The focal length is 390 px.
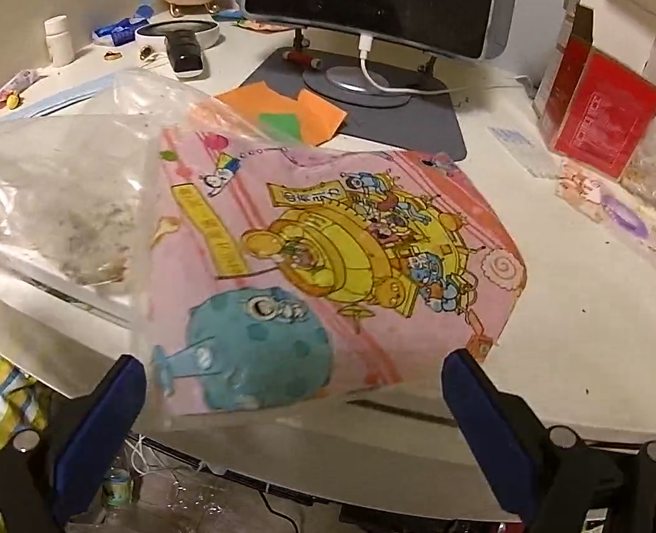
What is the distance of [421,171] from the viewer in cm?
22.2

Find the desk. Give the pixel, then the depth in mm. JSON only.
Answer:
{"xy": [600, 343], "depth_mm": 192}

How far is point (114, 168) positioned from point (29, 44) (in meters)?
0.34

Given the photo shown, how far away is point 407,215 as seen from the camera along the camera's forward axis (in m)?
0.19

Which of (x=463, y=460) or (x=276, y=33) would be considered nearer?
(x=463, y=460)

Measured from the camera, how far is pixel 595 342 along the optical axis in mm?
192

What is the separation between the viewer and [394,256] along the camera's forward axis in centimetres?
17.1

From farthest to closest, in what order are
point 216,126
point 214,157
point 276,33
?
point 276,33 → point 216,126 → point 214,157

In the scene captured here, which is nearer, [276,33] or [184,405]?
[184,405]

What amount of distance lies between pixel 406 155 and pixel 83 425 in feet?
0.71

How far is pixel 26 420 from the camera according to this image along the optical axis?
421 mm

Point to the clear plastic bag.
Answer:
[43, 192]

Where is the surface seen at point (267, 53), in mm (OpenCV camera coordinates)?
(-66, -250, 402)

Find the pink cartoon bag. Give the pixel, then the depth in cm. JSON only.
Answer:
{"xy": [328, 280], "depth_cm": 15.3}

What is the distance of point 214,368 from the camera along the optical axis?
11.9 cm

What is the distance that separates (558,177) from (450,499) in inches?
11.43

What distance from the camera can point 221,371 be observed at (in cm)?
12.0

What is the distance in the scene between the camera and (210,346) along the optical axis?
12.2 cm

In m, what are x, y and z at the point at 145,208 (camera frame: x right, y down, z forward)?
(-0.079, -0.025, 0.153)

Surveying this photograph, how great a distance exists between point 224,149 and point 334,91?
18.2 cm
